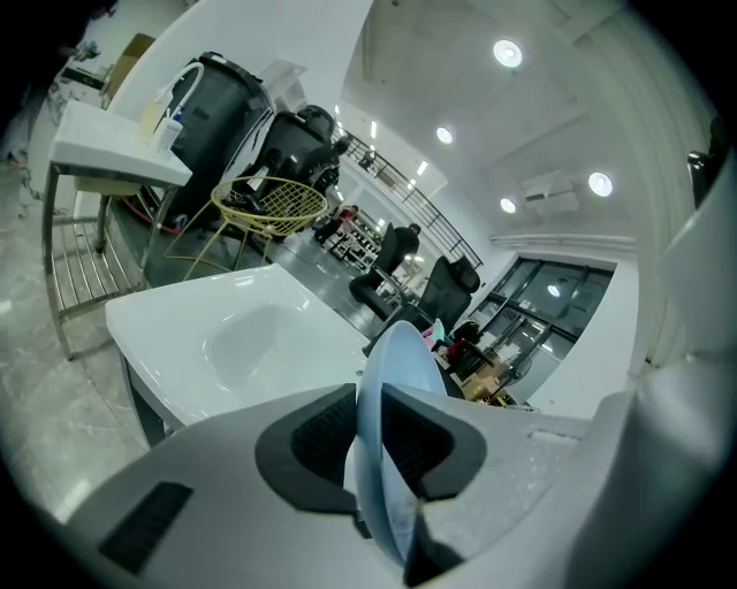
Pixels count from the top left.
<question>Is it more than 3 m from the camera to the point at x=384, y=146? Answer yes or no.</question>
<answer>yes</answer>
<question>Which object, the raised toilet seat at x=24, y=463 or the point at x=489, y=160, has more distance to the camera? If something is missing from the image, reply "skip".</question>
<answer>skip</answer>
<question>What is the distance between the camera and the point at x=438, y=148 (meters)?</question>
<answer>4.6 m</answer>
